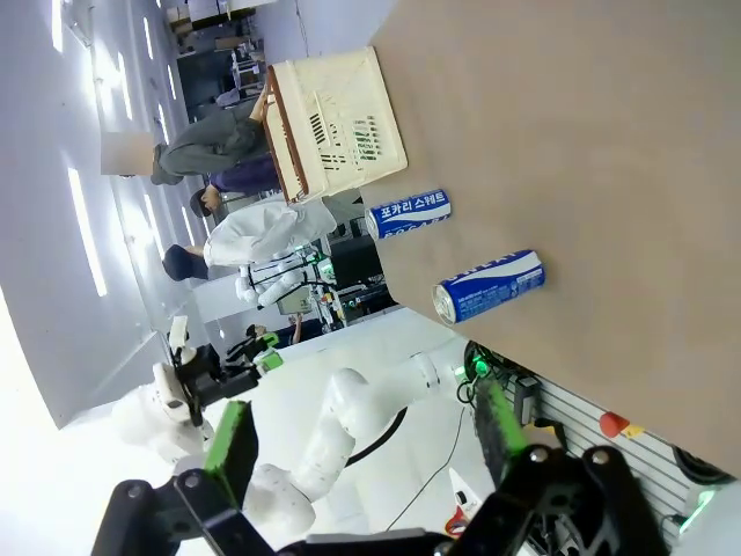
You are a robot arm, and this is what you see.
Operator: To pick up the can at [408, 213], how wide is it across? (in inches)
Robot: 1.9
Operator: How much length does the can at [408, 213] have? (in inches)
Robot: 5.5
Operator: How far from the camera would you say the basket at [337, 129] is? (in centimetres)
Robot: 71.6
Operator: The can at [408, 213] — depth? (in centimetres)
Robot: 64.2
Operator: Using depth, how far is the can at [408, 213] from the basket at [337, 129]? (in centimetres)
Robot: 22.1
